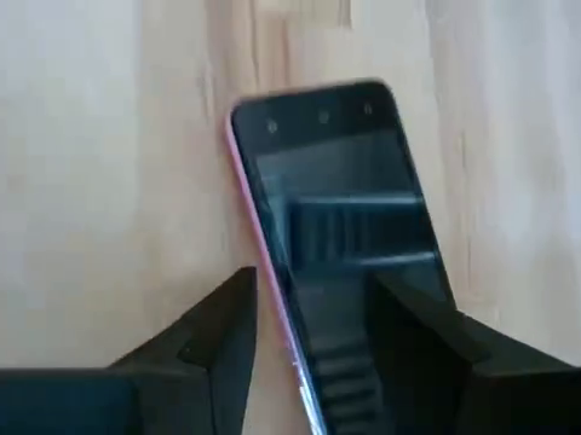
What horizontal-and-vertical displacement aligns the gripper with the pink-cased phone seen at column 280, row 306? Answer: 0.9 cm to the left; 2.3 cm down
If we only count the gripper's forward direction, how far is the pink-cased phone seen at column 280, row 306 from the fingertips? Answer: ~2.5 cm
